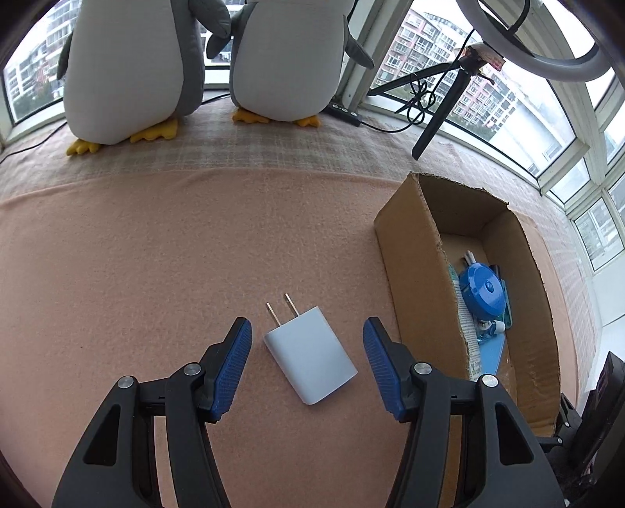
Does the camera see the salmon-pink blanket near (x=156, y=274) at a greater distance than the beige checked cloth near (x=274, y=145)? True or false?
false
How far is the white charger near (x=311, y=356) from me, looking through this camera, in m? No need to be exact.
The white charger near (x=311, y=356) sits about 0.12 meters away.
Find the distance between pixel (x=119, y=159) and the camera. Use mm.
Pixel (x=119, y=159) sits about 167 millimeters away.
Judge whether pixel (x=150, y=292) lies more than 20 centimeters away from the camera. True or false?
false
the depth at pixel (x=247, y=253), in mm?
It's roughly 159 millimeters from the lens.
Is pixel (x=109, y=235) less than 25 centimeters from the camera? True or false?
true
